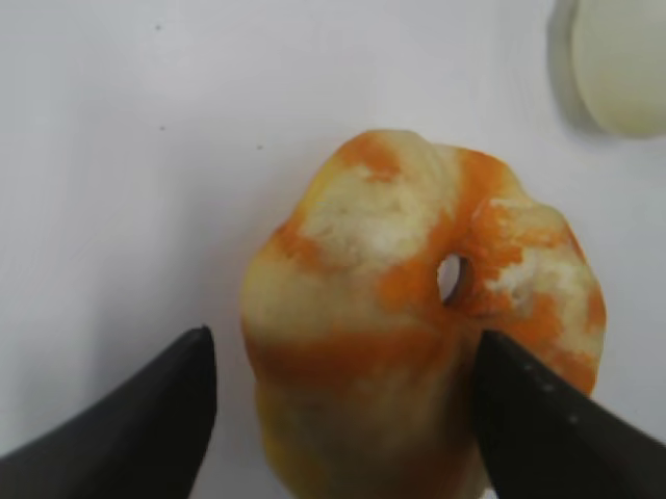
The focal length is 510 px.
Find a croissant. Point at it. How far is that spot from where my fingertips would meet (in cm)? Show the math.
Where the fingertips would meet: pixel (345, 373), depth ~ 12.0 cm
Croissant: pixel (416, 311), depth ~ 10.3 cm
Forward = object depth - fingertip depth = 10.3 - 12.0 = -1.7 cm
Right of the fingertips ~ 1.4 cm
Down from the fingertips ~ -1.7 cm
Distance = sqrt(forward**2 + right**2 + down**2) = sqrt((-1.7)**2 + 1.4**2 + (-1.7)**2) = 2.8 cm
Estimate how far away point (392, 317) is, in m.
0.10
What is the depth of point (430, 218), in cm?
10.9
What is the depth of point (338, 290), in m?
0.10
